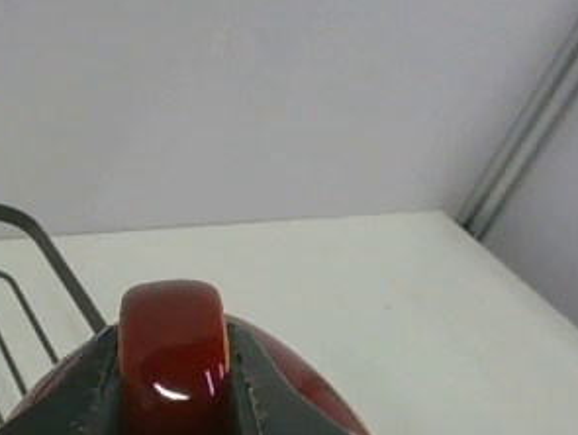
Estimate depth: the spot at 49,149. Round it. Approx. 51 cm.
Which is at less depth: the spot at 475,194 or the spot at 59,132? The spot at 59,132.
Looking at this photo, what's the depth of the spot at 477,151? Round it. Approx. 84 cm.
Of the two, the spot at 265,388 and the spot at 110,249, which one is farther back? The spot at 110,249.
